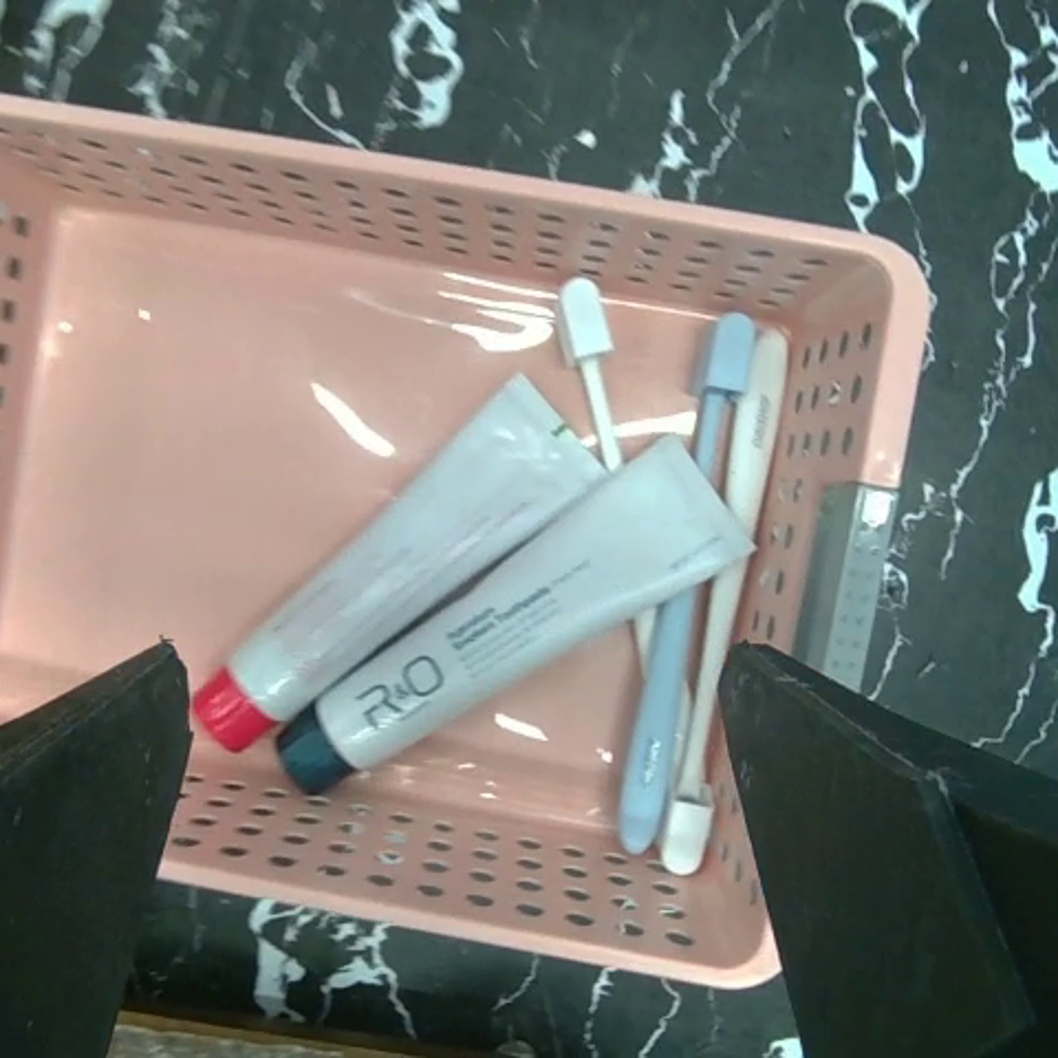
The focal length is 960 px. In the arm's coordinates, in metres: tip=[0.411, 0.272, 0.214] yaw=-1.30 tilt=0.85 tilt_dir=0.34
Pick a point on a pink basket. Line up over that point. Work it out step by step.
Pink basket: at (230, 309)
Going straight down, the gripper lands at: (481, 577)
Offset right in the picture ≈ -0.090 m
Offset up in the picture ≈ 0.095 m
Picture right, in the arm's axes = (cos(yaw), sin(yaw)) = (cos(-1.30), sin(-1.30)) = (0.267, -0.964)
Picture up, in the arm's axes = (-sin(yaw), cos(yaw)) = (0.964, 0.267)
Move = offset right × picture right + offset up × picture up = -0.090 × (0.267, -0.964) + 0.095 × (0.964, 0.267) = (0.068, 0.112) m
New position = tip + move = (0.411, 0.272) + (0.068, 0.112) = (0.479, 0.384) m
Length of the move = √(0.068² + 0.112²) = 0.131 m
Lined up before the move (within 0.02 m)? 0.131 ≥ 0.02, so no
